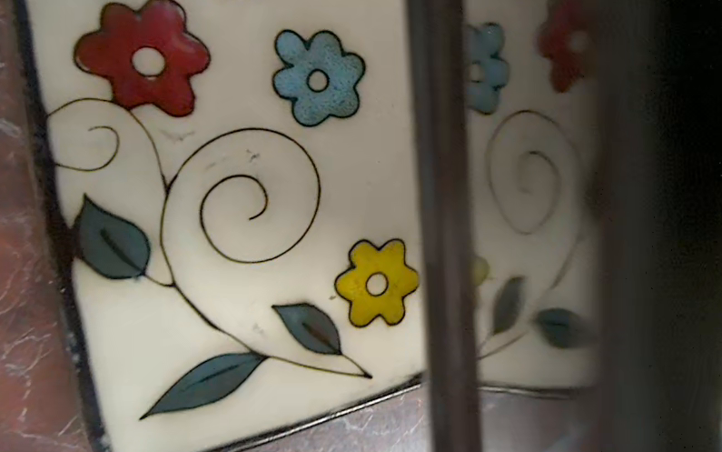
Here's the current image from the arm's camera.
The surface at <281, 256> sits 25 cm from the camera.
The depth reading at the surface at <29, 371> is 24 cm.
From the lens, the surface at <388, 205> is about 26 cm away.
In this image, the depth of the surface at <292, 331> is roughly 25 cm.
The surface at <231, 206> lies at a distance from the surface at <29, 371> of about 8 cm.
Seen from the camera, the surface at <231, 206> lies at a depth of 24 cm.
